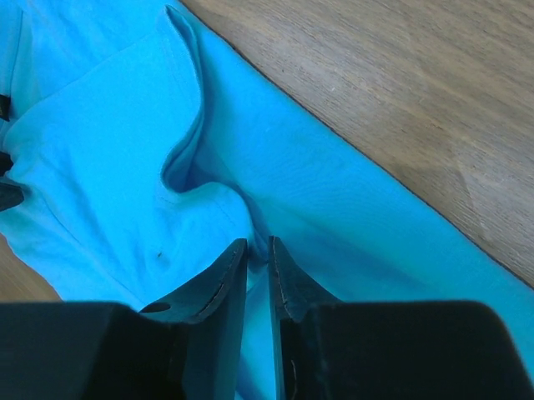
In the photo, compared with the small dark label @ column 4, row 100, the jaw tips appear lower.
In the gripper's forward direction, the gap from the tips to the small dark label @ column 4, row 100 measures 11.9 cm.
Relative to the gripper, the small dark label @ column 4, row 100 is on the left.
